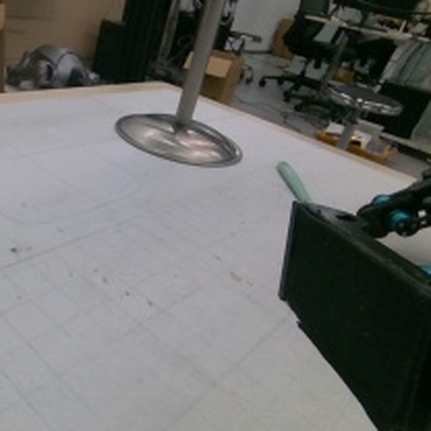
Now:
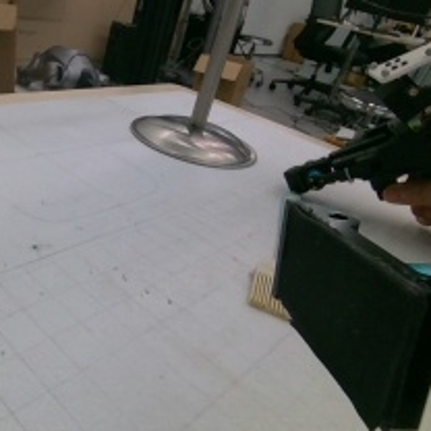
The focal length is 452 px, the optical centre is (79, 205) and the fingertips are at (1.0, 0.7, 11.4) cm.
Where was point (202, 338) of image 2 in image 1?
[181, 340]
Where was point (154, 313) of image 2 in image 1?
[134, 316]
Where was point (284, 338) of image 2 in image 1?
[265, 339]
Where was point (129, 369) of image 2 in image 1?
[107, 374]
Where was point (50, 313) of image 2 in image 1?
[28, 318]
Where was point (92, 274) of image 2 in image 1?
[71, 277]
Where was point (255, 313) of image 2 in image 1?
[236, 314]
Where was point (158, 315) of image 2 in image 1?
[138, 318]
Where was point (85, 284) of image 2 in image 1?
[65, 287]
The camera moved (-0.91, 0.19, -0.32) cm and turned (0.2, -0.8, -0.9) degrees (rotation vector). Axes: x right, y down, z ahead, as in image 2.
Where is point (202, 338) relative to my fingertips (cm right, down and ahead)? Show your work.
Match in image 1: (181, 340)
Lens distortion: small
Corrected for the turn = (181, 340) rotated by (-0.2, 0.8, 0.9) degrees = (186, 344)
Shift in x = 186 - 202 = -16 px
Pixels from centre = 186 - 79 = 107 px
Depth = (focal length * move right - pixels from centre * move ahead) / shift = (452 * (-0.91) - 107 * (-0.32)) / (-16) = (-411.32 - (-34.24)) / (-16) = -377.08 / (-16) = 23.6 cm
Right of the camera = (x - centre x) * depth / focal length = (202 - 79) * 23.6 / 452 = 6.4 cm
Down from the camera = (y - centre y) * depth / focal length = (338 - 205) * 23.6 / 452 = 6.9 cm
Offset = (right, down, depth) - fingertips = (6.4, 6.9, 23.6) - (1.0, 0.7, 11.4) = (5.4, 6.2, 12.2) cm
Is that point where the fingertips would close? no
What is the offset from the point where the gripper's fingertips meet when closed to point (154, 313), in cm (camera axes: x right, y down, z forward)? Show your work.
Match in image 1: (134, 316)
Lens distortion: small
Corrected for the turn = (134, 316) rotated by (-0.2, 0.8, 0.9) degrees = (139, 319)
Shift in x = 139 - 154 = -15 px
Pixels from centre = 139 - 79 = 60 px
Depth = (focal length * move right - pixels from centre * move ahead) / shift = (452 * (-0.91) - 60 * (-0.32)) / (-15) = (-411.32 - (-19.2)) / (-15) = -392.12 / (-15) = 26.1 cm
Right of the camera = (x - centre x) * depth / focal length = (154 - 79) * 26.1 / 452 = 4.3 cm
Down from the camera = (y - centre y) * depth / focal length = (313 - 205) * 26.1 / 452 = 6.2 cm
Offset = (right, down, depth) - fingertips = (4.3, 6.2, 26.1) - (1.0, 0.7, 11.4) = (3.3, 5.5, 14.7) cm
Is that point where the fingertips would close? no
